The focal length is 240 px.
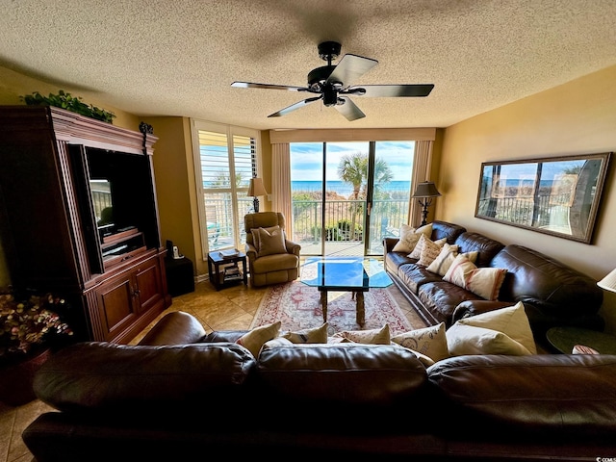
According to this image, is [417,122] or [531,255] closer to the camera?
[531,255]

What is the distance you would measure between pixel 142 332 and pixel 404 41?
3.34 meters

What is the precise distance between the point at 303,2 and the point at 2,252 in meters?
2.65

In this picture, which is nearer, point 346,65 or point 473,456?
point 473,456

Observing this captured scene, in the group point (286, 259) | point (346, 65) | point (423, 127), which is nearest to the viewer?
point (346, 65)

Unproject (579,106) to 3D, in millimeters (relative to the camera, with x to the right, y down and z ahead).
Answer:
(2320, -1064, 2080)

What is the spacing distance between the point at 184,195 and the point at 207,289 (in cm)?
137

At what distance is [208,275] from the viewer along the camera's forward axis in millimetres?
3783

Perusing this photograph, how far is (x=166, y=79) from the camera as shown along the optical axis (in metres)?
2.07

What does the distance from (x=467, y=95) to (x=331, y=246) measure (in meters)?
3.30

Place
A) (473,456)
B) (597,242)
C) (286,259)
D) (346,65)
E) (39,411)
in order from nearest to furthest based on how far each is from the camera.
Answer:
(473,456) < (346,65) < (39,411) < (597,242) < (286,259)

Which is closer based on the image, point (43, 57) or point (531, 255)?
point (43, 57)

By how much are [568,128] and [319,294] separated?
2.99 meters

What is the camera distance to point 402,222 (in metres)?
4.80

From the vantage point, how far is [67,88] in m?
2.26

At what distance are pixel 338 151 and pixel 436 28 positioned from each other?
3.04 metres

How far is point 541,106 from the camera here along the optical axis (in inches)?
95.3

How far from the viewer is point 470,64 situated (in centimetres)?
184

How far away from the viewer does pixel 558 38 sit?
4.88 ft

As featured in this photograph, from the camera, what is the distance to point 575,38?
1.49 meters

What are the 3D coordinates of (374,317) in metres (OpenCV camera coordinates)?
(0.74, 0.96, 2.71)

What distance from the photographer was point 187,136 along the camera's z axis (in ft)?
11.1

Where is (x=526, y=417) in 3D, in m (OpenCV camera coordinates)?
(0.60, 0.51, 0.67)
